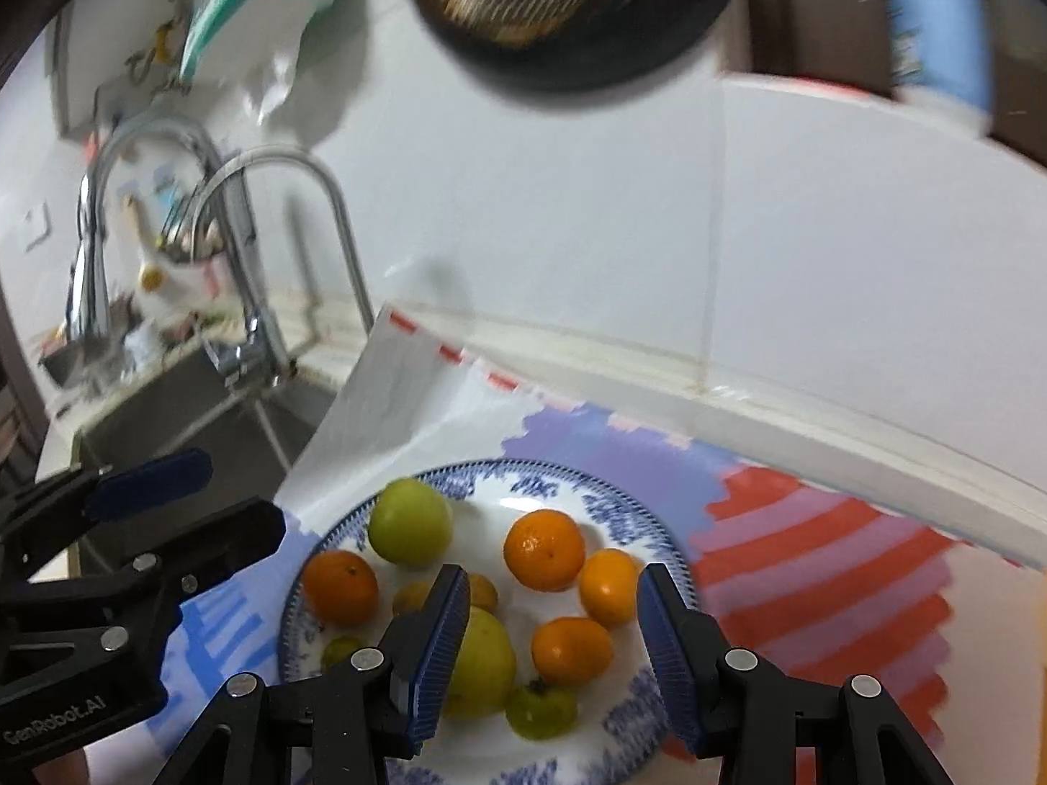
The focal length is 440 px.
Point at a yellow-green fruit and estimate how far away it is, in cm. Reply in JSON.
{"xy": [484, 666], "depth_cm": 15.6}
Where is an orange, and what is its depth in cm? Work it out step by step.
Location: (544, 549)
Edges: (524, 585), (565, 515)
Apparent size = √((565 - 524)² + (585 - 515)²) = 81 px
Physical size ≈ 4.0 cm
Depth = focal length × physical size / apparent size = 440 × 4.0 / 81 = 21.7 cm
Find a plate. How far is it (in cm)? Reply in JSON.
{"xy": [476, 777], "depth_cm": 14.6}
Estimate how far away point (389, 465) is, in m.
0.332
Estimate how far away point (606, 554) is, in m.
0.208
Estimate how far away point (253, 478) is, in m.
0.359
